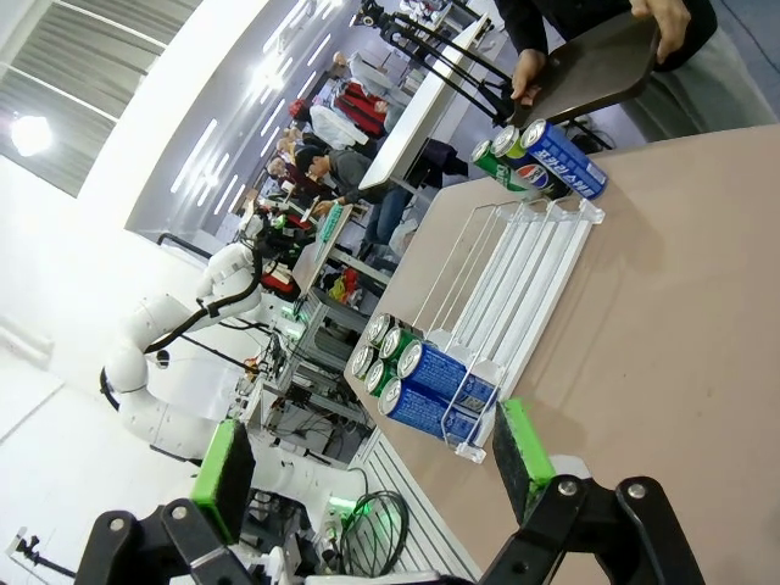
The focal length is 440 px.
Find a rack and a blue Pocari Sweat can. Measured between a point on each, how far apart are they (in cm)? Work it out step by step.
Rack: pixel (491, 317), depth ≈ 67.9 cm
Blue Pocari Sweat can: pixel (427, 366), depth ≈ 53.0 cm
Difference across the image ≈ 12.5 cm
Depth difference = 67.9 − 53.0 = 14.9 cm
Straight-line distance = √(difference across the image² + depth difference²) = √(12.5² + 14.9²) = 19.4 cm
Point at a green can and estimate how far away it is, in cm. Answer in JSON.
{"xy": [383, 371], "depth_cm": 60.6}
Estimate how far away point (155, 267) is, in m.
3.761
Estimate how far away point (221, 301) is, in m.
1.101
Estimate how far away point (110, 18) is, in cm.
311.6
